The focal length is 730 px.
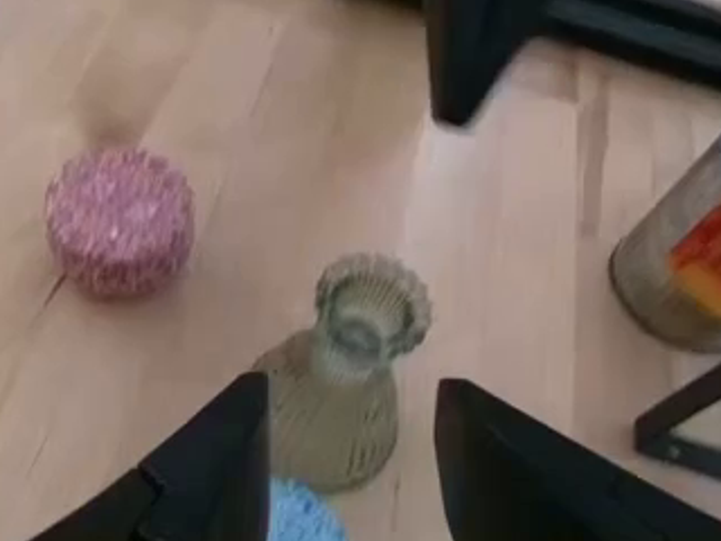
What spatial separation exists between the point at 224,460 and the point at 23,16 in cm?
41.0

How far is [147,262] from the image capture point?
0.295m

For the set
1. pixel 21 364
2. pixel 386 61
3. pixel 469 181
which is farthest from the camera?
pixel 386 61

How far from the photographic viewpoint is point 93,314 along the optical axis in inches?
12.28

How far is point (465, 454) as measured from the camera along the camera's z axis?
9.3 centimetres

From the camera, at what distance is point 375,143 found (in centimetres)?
41.5

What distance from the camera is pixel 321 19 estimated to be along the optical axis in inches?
18.39

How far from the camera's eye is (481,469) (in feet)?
0.290

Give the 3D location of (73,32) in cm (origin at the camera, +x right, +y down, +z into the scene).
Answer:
(-16.3, -13.5, 40.7)

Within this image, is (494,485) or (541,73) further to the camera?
(541,73)

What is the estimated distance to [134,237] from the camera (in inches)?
11.49

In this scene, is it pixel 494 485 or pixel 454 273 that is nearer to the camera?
pixel 494 485

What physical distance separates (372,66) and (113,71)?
0.505 ft

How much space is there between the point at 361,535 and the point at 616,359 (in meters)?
0.161

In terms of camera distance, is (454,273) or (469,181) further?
(469,181)

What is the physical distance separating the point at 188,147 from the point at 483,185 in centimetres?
16.3

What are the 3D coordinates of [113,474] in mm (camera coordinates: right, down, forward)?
(-96, 79, 275)

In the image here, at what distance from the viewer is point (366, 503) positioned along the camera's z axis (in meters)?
0.295

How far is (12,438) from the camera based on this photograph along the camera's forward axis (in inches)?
10.73

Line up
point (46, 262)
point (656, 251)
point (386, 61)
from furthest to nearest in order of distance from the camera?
point (386, 61) → point (656, 251) → point (46, 262)

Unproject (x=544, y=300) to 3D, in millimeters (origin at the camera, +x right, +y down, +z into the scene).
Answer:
(92, 16, 380)

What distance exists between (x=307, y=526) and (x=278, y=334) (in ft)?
0.343

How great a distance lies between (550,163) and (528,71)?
0.269ft
